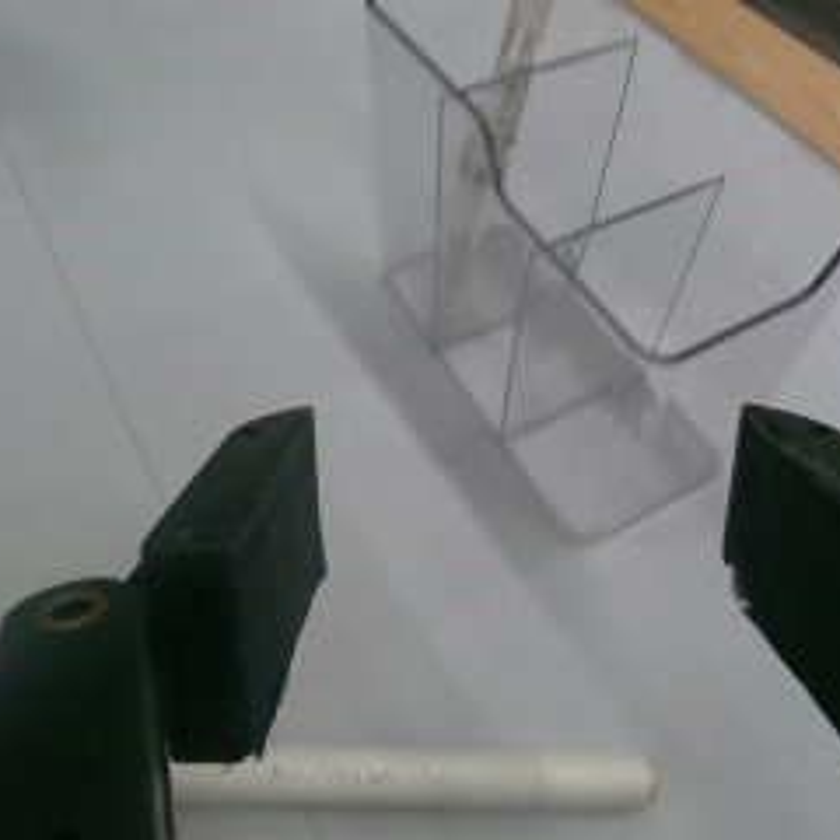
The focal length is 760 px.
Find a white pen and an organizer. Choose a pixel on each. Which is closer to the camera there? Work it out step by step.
White pen: at (320, 778), depth ≈ 17.4 cm
Organizer: at (677, 274), depth ≈ 21.4 cm
Compare the depths: 17.4 < 21.4
Closer: white pen
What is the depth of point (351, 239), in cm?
28.8
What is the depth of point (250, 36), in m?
0.36
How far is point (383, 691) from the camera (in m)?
0.20
